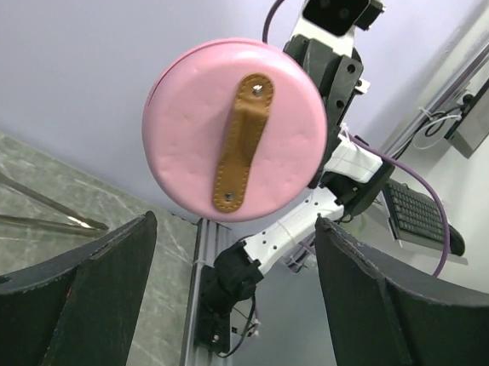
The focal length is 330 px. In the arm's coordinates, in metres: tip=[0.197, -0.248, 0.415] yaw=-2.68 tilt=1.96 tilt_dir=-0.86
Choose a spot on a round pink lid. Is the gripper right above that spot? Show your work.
Round pink lid: pixel (189, 102)
Spot straight below the gripper: below the image
Error right in the image ~ -0.044 m
Error up in the image ~ 0.043 m
Image right, in the arm's axes = (cos(yaw), sin(yaw)) = (cos(-2.68), sin(-2.68)) = (-0.895, -0.445)
Image up, in the arm's axes = (-sin(yaw), cos(yaw)) = (0.445, -0.895)
Move = error right * image right + error up * image up = -0.044 * (-0.895, -0.445) + 0.043 * (0.445, -0.895) = (0.059, -0.019) m
Goal = tip + move = (0.197, -0.248) + (0.059, -0.019) = (0.256, -0.267) m
Distance to move = sqrt(0.059**2 + (-0.019)**2) = 0.062 m
Lined up (within 0.02 m)? 0.062 >= 0.02, so no
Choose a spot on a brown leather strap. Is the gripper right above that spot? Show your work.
Brown leather strap: pixel (255, 91)
Spot straight below the gripper: below the image
Error right in the image ~ -0.018 m
Error up in the image ~ 0.048 m
Image right, in the arm's axes = (cos(yaw), sin(yaw)) = (cos(-2.68), sin(-2.68)) = (-0.895, -0.445)
Image up, in the arm's axes = (-sin(yaw), cos(yaw)) = (0.445, -0.895)
Move = error right * image right + error up * image up = -0.018 * (-0.895, -0.445) + 0.048 * (0.445, -0.895) = (0.037, -0.035) m
Goal = tip + move = (0.197, -0.248) + (0.037, -0.035) = (0.234, -0.283) m
Distance to move = sqrt(0.037**2 + (-0.035)**2) = 0.051 m
Lined up (within 0.02 m)? 0.051 >= 0.02, so no
